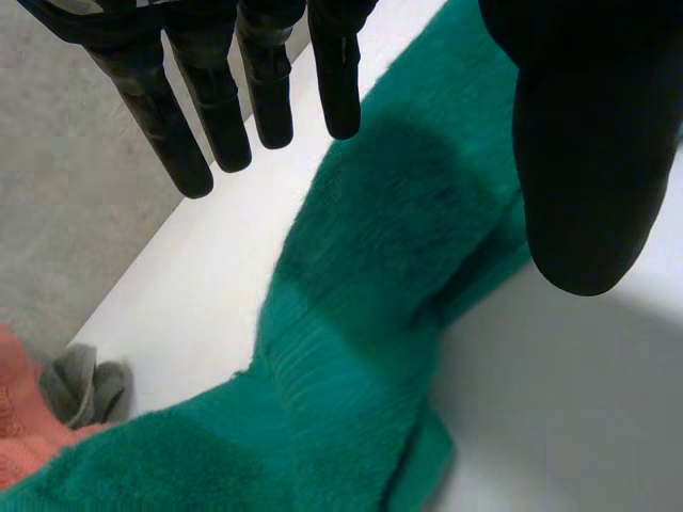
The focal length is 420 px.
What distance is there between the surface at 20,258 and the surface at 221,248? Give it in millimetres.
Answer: I'd say 368 millimetres.
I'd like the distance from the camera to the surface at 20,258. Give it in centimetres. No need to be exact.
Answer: The camera is 58 centimetres from the surface at 20,258.
